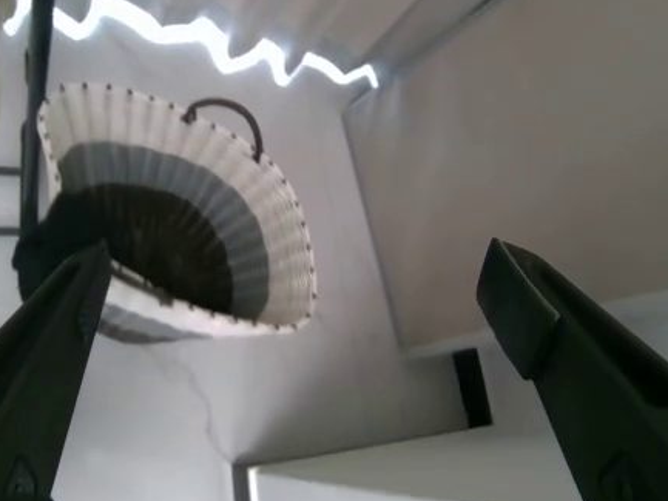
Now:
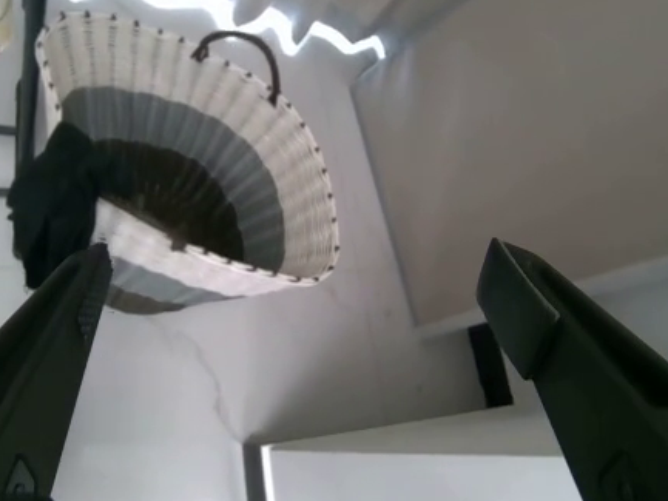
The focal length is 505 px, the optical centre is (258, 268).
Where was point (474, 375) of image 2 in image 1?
[457, 394]
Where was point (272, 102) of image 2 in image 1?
[255, 159]
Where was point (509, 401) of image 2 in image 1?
[490, 422]
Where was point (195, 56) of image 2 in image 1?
[184, 119]
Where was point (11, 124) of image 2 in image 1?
[16, 165]
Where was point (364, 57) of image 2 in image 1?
[357, 86]
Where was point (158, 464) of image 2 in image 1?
[152, 484]
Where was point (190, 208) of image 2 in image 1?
[184, 242]
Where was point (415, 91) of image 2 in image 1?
[403, 123]
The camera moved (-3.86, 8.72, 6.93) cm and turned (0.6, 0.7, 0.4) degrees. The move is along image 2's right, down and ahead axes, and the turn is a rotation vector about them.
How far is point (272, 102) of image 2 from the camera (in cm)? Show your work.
Same point in image 1: (255, 159)
Lens distortion: small
With the camera's turn undone = (255, 159) rotated by (-0.6, -0.7, -0.4) degrees = (248, 165)
Parallax in y = 165 - 102 = 63 px
Pixels from centre = 165 - 268 = -103 px
Depth = (focal length * move down - pixels from centre * move ahead) / parallax = (505 * 8.72 - (-103) * 6.93) / 63 = (4403.6 - (-713.79)) / 63 = 5117.39 / 63 = 81.2 cm
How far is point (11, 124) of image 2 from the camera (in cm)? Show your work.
Same point in image 1: (16, 165)
Lens distortion: small
With the camera's turn undone = (16, 165) rotated by (-0.6, -0.7, -0.4) degrees = (8, 172)
Parallax in y = 172 - 124 = 48 px
Pixels from centre = 172 - 268 = -96 px
Depth = (focal length * move down - pixels from centre * move ahead) / parallax = (505 * 8.72 - (-96) * 6.93) / 48 = (4403.6 - (-665.28)) / 48 = 5068.88 / 48 = 105.6 cm
